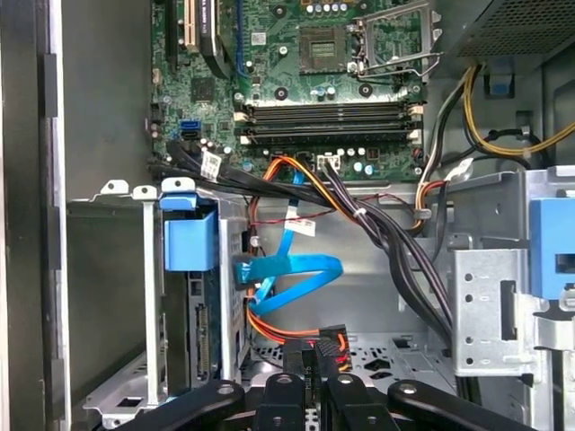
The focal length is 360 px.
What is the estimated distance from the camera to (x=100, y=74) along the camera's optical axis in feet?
0.762

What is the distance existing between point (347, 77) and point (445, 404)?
279mm

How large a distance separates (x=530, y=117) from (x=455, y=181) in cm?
14.2

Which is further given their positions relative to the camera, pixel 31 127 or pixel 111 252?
pixel 111 252

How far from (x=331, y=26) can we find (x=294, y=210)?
17.2 cm

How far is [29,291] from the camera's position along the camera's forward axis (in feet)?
0.559

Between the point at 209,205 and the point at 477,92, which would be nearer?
the point at 209,205

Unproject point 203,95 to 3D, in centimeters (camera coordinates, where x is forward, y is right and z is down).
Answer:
(32.3, -7.4, -11.3)

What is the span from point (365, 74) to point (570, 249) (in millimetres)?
216

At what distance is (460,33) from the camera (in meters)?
0.251

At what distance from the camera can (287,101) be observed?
1.046 ft

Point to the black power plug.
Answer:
(335,332)

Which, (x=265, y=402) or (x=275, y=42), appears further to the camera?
(x=275, y=42)

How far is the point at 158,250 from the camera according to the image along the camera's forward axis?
192 mm

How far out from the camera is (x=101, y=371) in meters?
0.229

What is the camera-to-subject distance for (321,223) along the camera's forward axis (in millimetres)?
334

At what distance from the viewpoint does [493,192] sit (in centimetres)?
19.6

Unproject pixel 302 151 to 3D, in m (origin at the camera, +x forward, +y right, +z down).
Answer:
(0.308, 0.015, -0.059)
